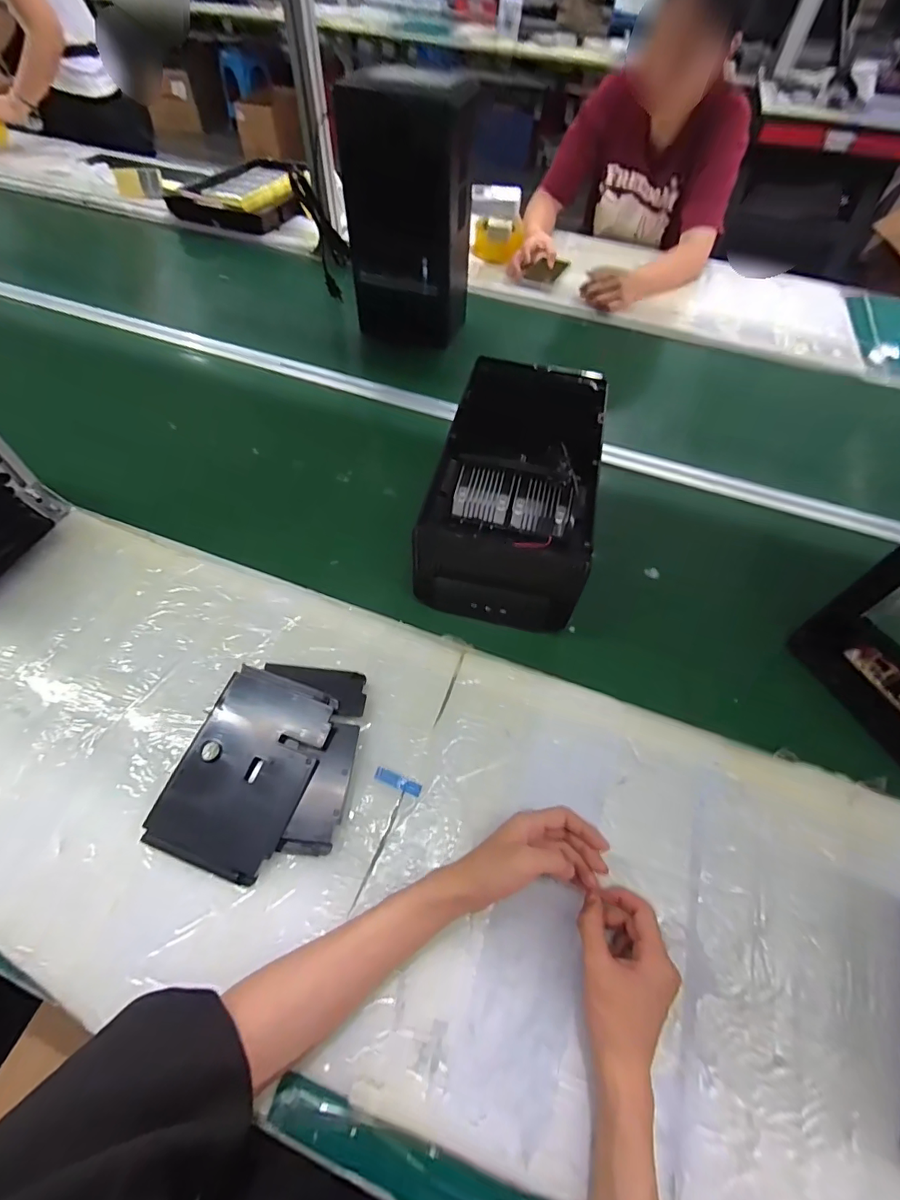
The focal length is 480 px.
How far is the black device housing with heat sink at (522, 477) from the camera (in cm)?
62.9
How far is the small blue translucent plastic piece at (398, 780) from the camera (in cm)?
49.1
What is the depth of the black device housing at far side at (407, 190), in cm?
86.0
